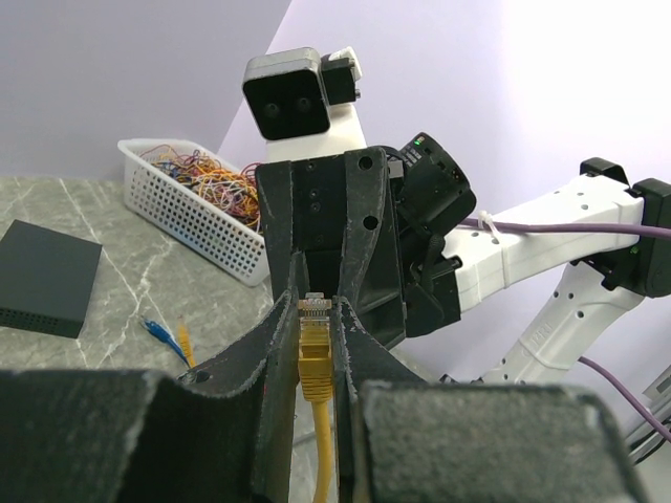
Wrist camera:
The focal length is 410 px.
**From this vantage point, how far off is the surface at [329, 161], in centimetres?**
22.1 centimetres

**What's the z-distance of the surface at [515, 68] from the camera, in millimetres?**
712 millimetres

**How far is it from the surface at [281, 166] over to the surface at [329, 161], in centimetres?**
2.6 centimetres

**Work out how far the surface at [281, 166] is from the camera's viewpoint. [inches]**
8.6 inches

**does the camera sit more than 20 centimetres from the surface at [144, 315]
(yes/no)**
yes

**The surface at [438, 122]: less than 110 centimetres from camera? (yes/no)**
yes

